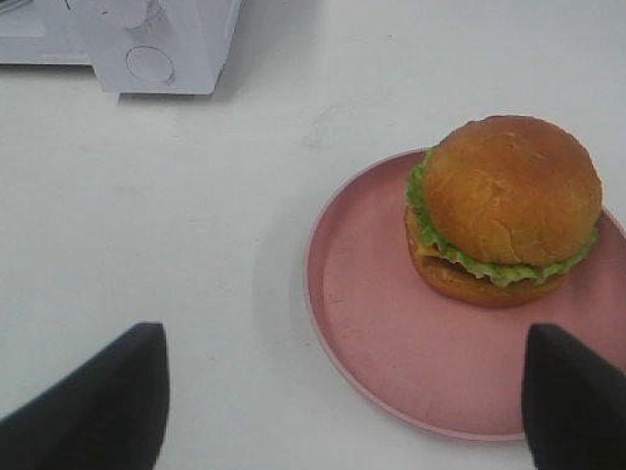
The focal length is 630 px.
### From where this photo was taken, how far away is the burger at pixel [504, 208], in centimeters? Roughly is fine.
33 centimeters

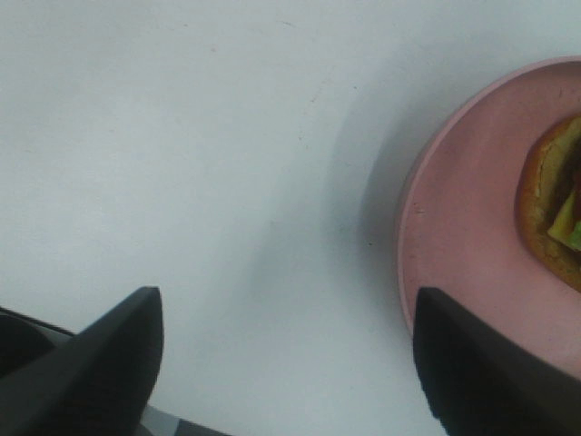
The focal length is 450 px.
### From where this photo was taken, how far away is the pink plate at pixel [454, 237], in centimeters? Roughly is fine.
26 centimeters

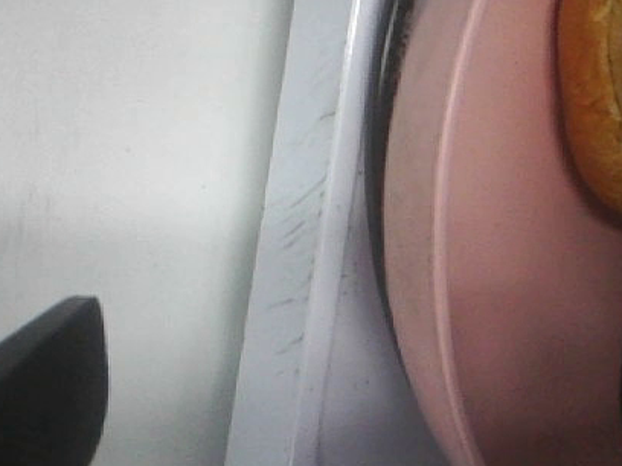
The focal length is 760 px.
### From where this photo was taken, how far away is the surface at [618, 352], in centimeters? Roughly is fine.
23 centimeters

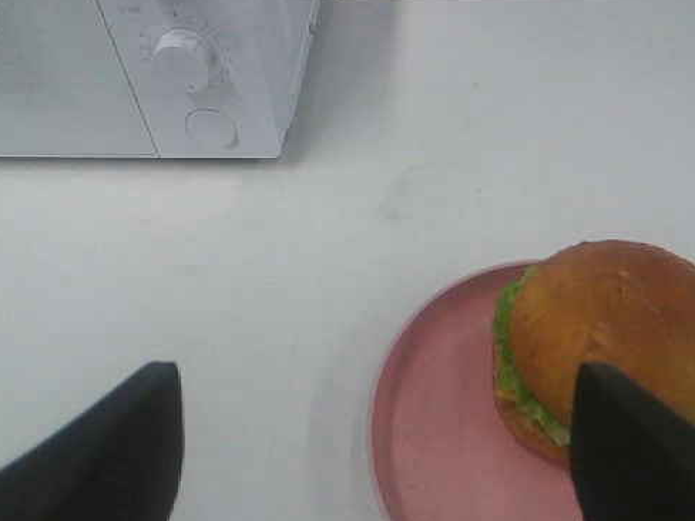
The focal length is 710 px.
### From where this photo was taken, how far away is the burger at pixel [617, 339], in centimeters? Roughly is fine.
32 centimeters

